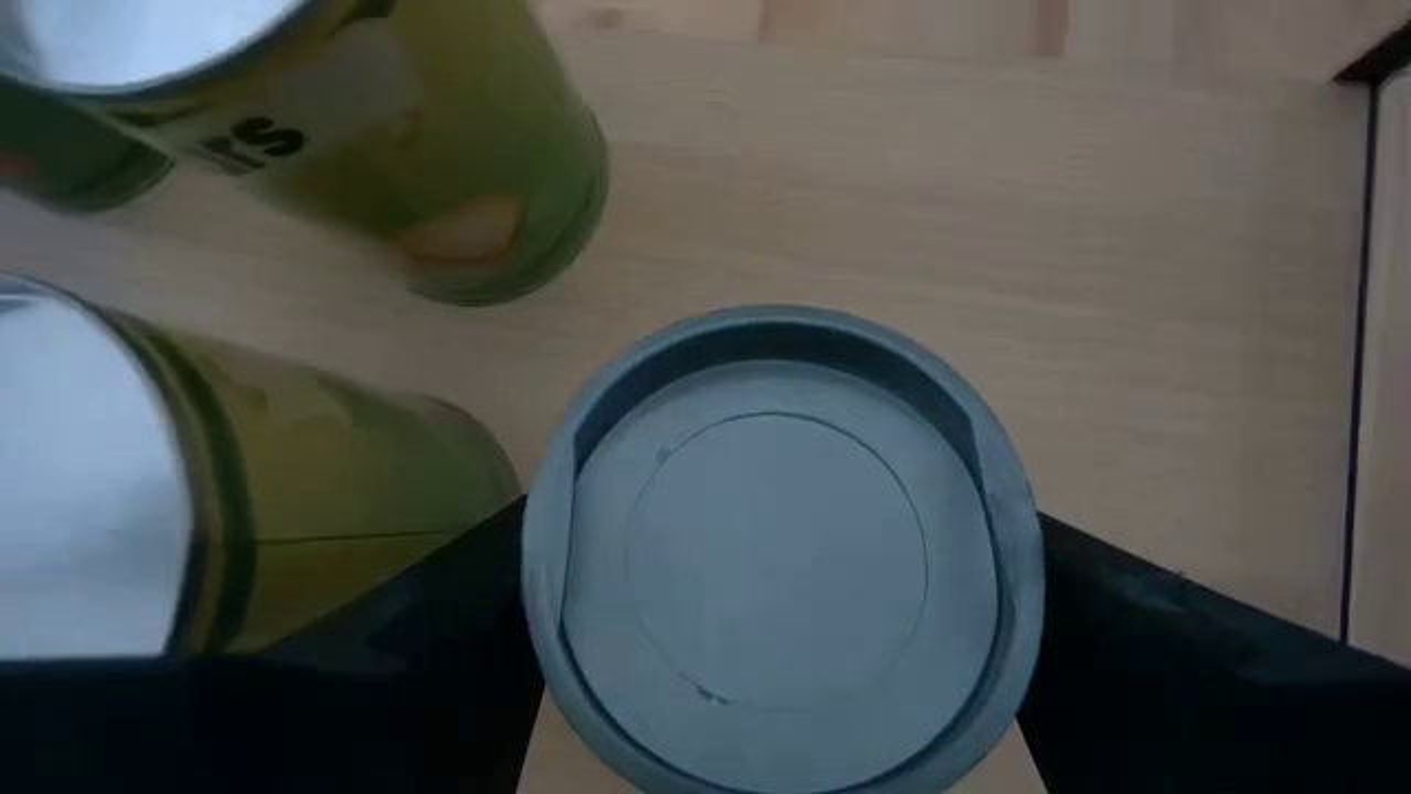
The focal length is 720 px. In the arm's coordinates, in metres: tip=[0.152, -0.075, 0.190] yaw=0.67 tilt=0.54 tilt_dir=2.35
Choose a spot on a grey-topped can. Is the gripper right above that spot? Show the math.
Grey-topped can: pixel (781, 572)
Spot straight below the gripper: (776, 527)
Gap right in the image: about 0.000 m
Gap up in the image: about -0.005 m
Image right, in the arm's axes = (cos(yaw), sin(yaw)) = (cos(0.67), sin(0.67)) = (0.784, 0.621)
Image up, in the arm's axes = (-sin(yaw), cos(yaw)) = (-0.621, 0.784)
Move = gap right * image right + gap up * image up = 0.000 * (0.784, 0.621) + (-0.005) * (-0.621, 0.784) = (0.003, -0.004) m
Target = tip + move = (0.152, -0.075) + (0.003, -0.004) = (0.155, -0.079) m
Distance to move = sqrt(0.003^2 + (-0.004)^2) = 0.005 m
Lined up (within 0.02 m)? 0.005 < 0.02, so yes
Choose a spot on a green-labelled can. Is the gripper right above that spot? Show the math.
Green-labelled can: pixel (76, 166)
Spot straight below the gripper: (776, 527)
Gap right in the image: about -0.177 m
Gap up in the image: about 0.093 m
Image right, in the arm's axes = (cos(yaw), sin(yaw)) = (cos(0.67), sin(0.67)) = (0.784, 0.621)
Image up, in the arm's axes = (-sin(yaw), cos(yaw)) = (-0.621, 0.784)
Move = gap right * image right + gap up * image up = -0.177 * (0.784, 0.621) + 0.093 * (-0.621, 0.784) = (-0.197, -0.037) m
Target = tip + move = (0.152, -0.075) + (-0.197, -0.037) = (-0.045, -0.112) m
Distance to move = sqrt((-0.197)^2 + (-0.037)^2) = 0.200 m
Lined up (within 0.02 m)? 0.200 >= 0.02, so no
